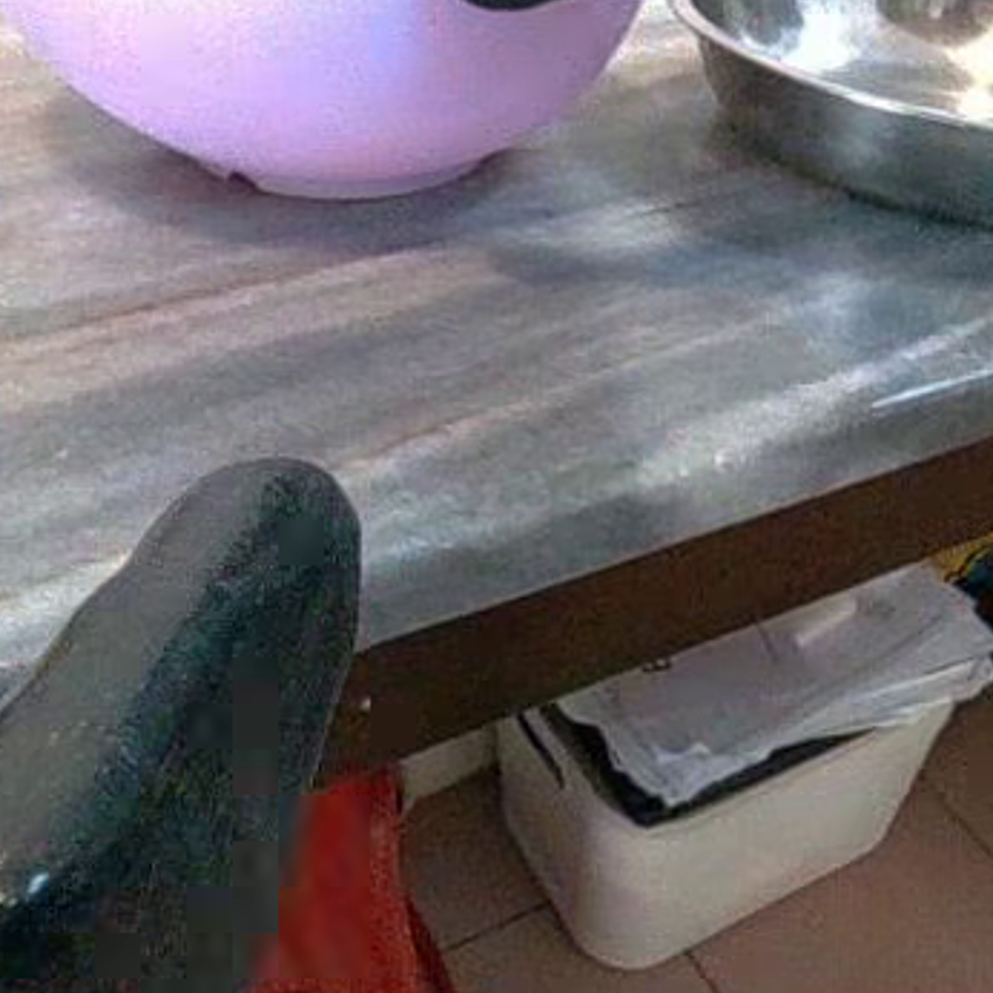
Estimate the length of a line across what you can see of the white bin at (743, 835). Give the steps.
Real span ≈ 30.1 cm
Edge pixels: (518, 843), (885, 830)
Apparent span = √((885 - 518)² + (843 - 830)²) = 367 px
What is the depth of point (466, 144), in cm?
22.5
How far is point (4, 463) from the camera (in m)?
0.17
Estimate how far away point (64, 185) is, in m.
0.24
